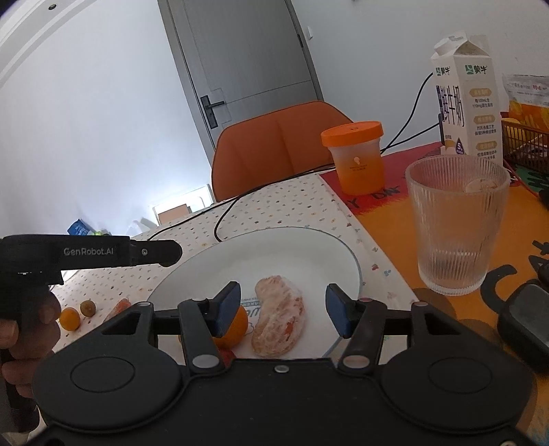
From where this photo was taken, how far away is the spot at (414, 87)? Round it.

Around 73 cm.

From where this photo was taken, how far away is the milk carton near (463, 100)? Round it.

Around 23 cm.

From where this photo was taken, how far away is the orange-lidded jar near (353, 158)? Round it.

Around 37 cm.

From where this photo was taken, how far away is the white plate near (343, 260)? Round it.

Around 21 cm.

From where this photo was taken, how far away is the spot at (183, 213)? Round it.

Around 176 cm.

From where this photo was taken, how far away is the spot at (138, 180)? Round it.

Around 166 cm.

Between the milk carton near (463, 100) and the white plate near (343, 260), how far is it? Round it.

Around 26 cm.

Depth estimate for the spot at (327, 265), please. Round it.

Around 23 cm.

